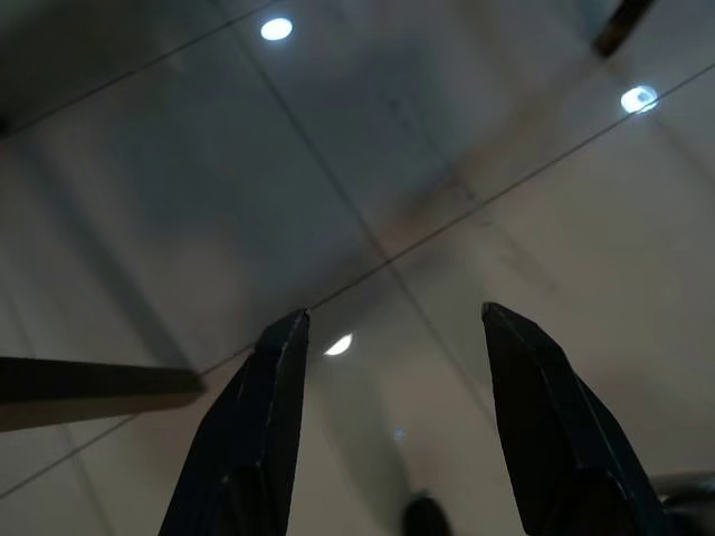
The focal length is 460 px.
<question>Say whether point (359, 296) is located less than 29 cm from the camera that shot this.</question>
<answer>No</answer>
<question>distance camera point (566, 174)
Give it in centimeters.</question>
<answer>About 78.2 cm</answer>
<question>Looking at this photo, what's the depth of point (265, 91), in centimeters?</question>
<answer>About 82.2 cm</answer>
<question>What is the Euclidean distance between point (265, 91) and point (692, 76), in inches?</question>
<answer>About 30.0 in</answer>
